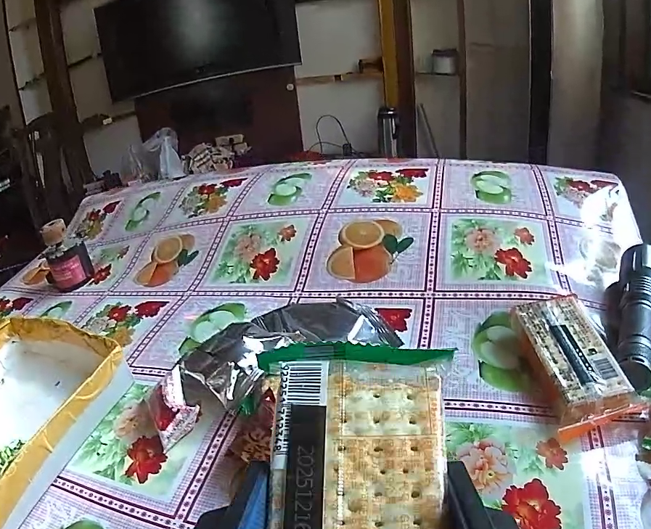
Q: How distant is the spot at x=281, y=157 from the spot at x=327, y=11, in feet? Round it. Spell it out.
A: Three feet
Q: Tell me how far it is between the spot at x=588, y=238 and the spot at x=321, y=96. [feet] Round it. Spell it out.
A: Seven feet
Q: Order the spot at x=588, y=238 and the spot at x=639, y=138 by distance to the camera: which is closest?
A: The spot at x=588, y=238
Q: Check: the spot at x=224, y=299 nearer than 2.6 feet to camera?
A: Yes
Q: Check: the spot at x=321, y=96 nearer than 20 feet to camera?
A: Yes
